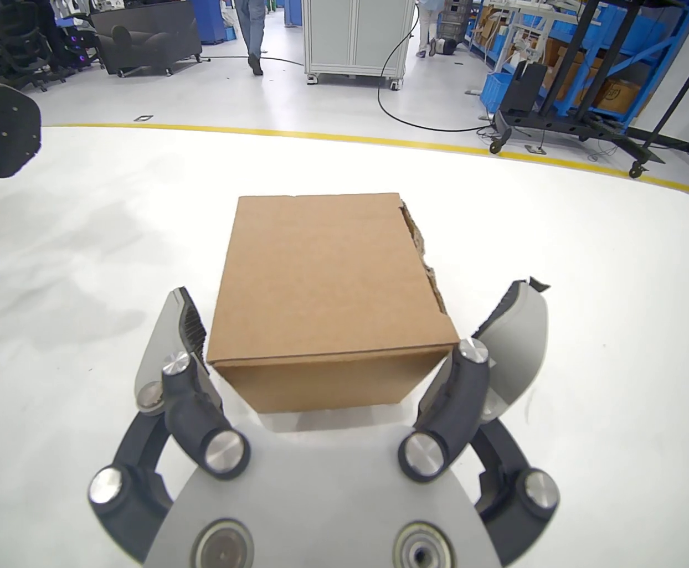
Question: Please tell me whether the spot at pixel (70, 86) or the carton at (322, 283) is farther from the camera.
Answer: spot at pixel (70, 86)

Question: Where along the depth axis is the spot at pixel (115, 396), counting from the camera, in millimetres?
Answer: 144

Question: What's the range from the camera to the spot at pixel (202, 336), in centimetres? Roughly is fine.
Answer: 11

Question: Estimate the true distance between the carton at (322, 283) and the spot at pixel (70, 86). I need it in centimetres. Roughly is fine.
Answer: 457

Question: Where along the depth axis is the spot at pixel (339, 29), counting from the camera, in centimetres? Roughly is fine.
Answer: 216

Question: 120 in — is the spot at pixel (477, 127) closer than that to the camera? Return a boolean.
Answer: true

